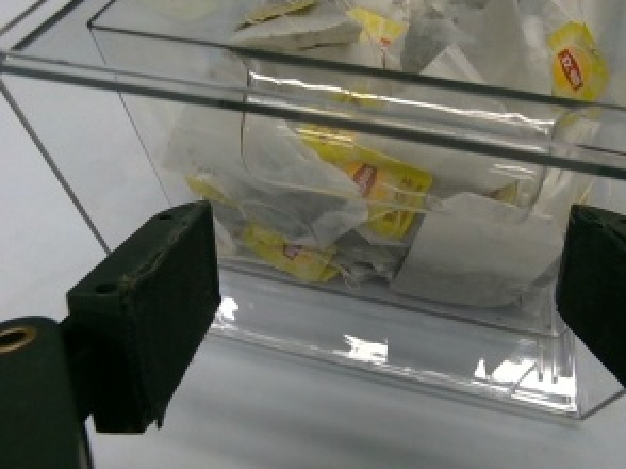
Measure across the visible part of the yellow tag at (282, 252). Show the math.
True size ≈ 3.5 cm
Endpoints: (244, 241), (337, 270)
Size in the image = √((337 - 244)² + (270 - 241)²) = 97 px
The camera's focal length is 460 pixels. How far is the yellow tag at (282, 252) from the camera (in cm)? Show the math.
Distance from the camera = focal length × true size / size in the image = 460 × 3.5 / 97 = 16.6 cm
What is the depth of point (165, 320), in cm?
7.7
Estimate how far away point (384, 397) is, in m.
0.157
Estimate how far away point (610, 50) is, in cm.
17.2
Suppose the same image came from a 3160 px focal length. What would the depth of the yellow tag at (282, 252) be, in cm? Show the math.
Distance from the camera = focal length × true size / size in the image = 3160 × 3.5 / 97 = 114.0 cm
